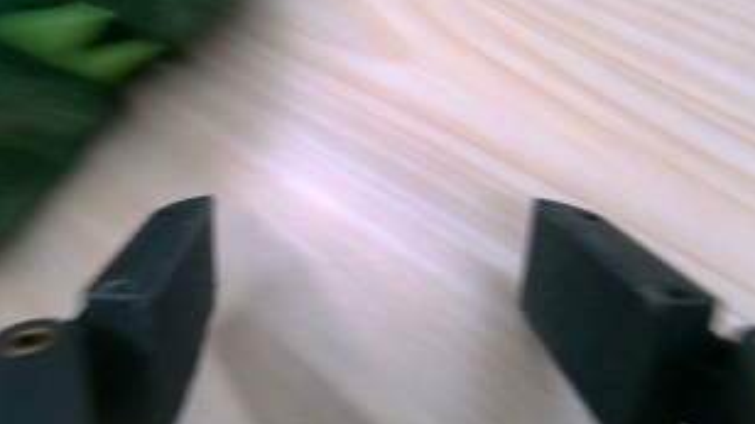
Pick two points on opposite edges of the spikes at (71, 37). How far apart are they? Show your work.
Real span ≈ 1.5 cm
Edge pixels: (61, 67), (83, 2)
Span in the image = √((83 − 61)² + (67 − 2)²) = 69 px
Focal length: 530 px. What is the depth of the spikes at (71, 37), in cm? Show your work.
Depth = focal length × real span / span in the image = 530 × 1.5 / 69 = 11.5 cm
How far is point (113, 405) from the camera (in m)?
0.07
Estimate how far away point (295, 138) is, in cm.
13.4
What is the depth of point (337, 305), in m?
0.11
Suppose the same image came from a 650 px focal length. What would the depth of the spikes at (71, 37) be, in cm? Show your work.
Depth = focal length × real span / span in the image = 650 × 1.5 / 69 = 14.1 cm
